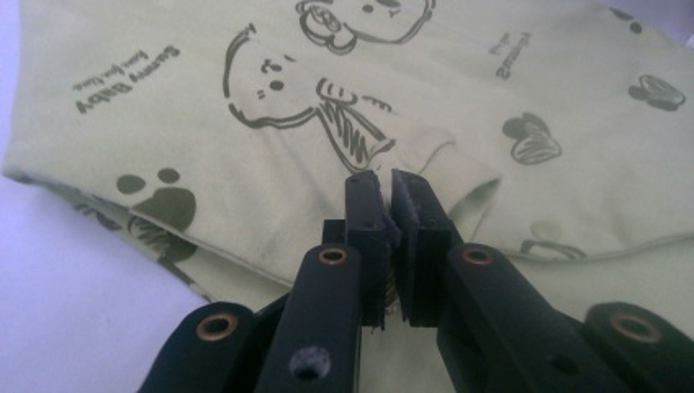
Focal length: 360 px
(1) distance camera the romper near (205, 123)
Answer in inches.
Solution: around 5.5 inches
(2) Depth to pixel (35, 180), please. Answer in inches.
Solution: around 4.9 inches
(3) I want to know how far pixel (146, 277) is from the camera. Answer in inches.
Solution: around 4.6 inches
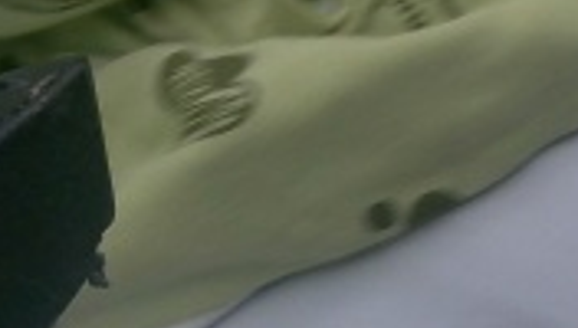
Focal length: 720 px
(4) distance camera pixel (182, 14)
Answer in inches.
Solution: around 7.6 inches
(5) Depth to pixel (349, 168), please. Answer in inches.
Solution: around 5.9 inches
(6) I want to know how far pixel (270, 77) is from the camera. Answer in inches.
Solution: around 5.9 inches
